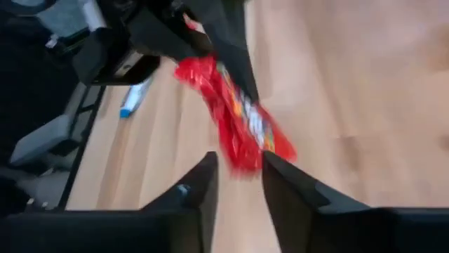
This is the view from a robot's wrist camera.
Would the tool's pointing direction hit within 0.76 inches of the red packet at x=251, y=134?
Yes.

